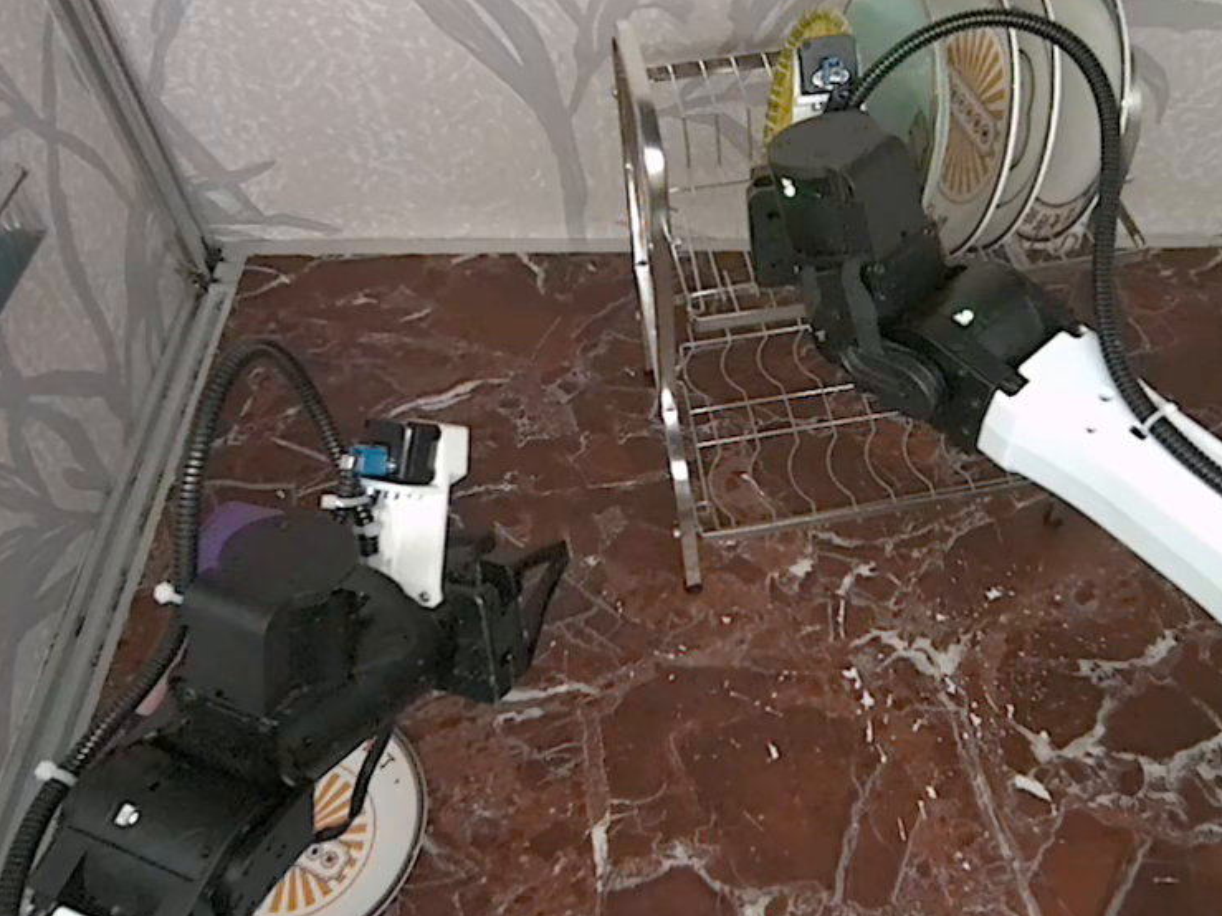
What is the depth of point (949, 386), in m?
0.57
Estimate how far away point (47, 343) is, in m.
1.03
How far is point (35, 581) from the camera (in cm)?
100.9
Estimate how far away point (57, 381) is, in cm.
103.7
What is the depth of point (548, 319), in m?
1.19
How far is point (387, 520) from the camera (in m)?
0.60
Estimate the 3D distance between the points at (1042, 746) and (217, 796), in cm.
62.0
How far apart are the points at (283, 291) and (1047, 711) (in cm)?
81.7
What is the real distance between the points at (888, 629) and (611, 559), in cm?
23.4
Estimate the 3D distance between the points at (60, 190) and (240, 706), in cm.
71.9
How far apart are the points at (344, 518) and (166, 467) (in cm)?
61.2
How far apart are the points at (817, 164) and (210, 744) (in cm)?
37.2
